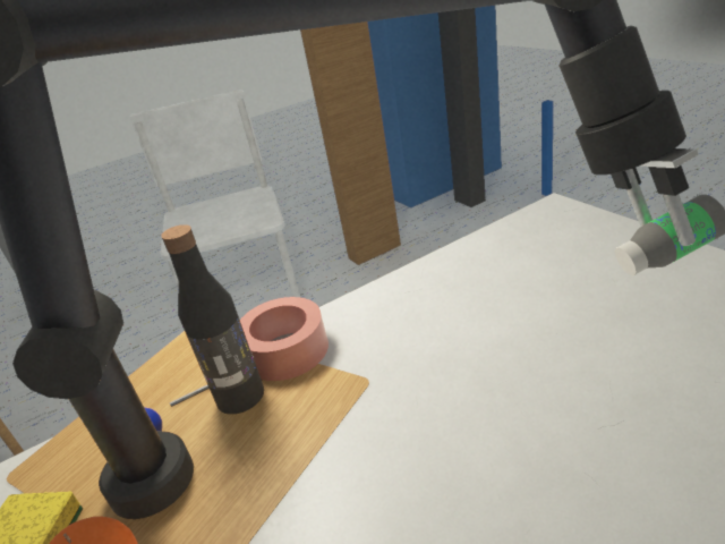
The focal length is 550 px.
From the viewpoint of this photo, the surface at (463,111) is 2566 mm away.
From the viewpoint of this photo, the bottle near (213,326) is 594 mm away.
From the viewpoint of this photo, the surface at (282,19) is 391 mm away.
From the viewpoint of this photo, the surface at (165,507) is 556 mm away.
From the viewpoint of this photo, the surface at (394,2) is 405 mm away.
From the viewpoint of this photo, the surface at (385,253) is 2581 mm away.
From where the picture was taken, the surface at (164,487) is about 548 mm away.
